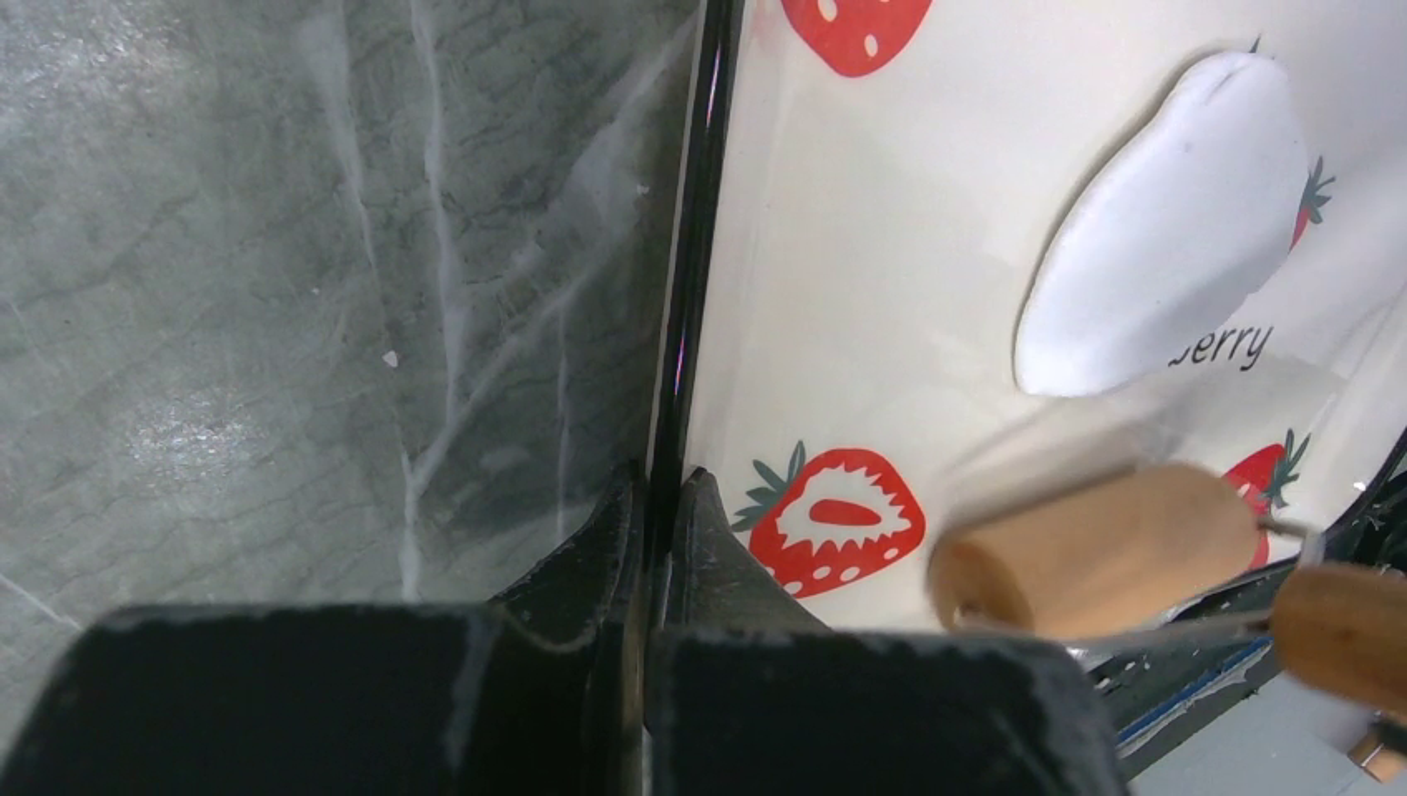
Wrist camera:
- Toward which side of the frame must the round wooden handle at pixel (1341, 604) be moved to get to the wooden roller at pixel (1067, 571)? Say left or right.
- left
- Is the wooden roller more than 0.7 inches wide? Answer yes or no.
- yes
